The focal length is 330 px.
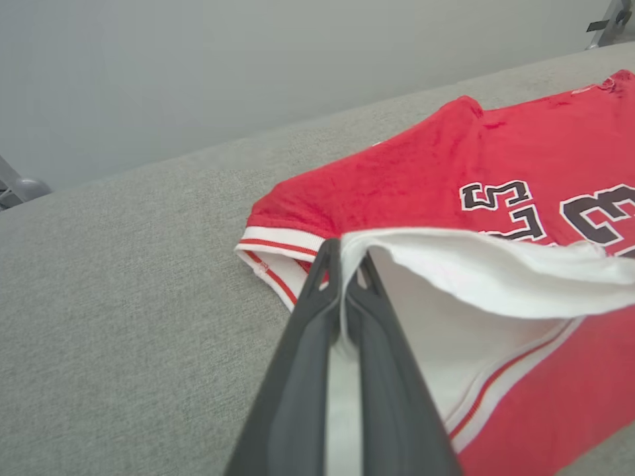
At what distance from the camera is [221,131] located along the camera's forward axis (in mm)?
560

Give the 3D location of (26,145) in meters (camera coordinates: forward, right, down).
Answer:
(0.476, -0.436, -0.138)

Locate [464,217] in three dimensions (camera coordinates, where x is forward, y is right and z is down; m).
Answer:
(0.216, 0.101, -0.014)

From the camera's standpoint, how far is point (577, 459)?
0.470 feet

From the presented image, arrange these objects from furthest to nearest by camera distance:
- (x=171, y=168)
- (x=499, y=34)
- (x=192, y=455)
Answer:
(x=499, y=34), (x=171, y=168), (x=192, y=455)

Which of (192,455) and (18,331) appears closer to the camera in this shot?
(192,455)

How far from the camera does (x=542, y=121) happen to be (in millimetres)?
294

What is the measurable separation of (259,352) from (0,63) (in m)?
0.511

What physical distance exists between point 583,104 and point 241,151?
13.83 inches

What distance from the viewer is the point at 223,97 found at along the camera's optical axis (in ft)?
1.697

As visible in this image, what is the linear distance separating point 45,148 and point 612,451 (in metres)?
0.697

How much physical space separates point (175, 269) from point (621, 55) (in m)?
0.624

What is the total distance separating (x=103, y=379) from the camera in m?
0.182

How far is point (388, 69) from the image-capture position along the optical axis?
1.883ft

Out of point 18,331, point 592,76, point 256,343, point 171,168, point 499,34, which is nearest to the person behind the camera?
point 256,343

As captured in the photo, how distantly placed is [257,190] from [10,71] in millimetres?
411

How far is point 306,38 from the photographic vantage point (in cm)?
48.9

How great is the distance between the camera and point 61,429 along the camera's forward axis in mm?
169

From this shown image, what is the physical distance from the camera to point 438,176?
0.757 ft

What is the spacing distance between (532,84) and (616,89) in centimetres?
8.3

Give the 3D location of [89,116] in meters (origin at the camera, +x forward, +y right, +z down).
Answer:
(0.474, -0.338, -0.182)

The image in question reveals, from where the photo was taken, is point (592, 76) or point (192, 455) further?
point (592, 76)

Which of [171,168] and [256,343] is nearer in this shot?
[256,343]
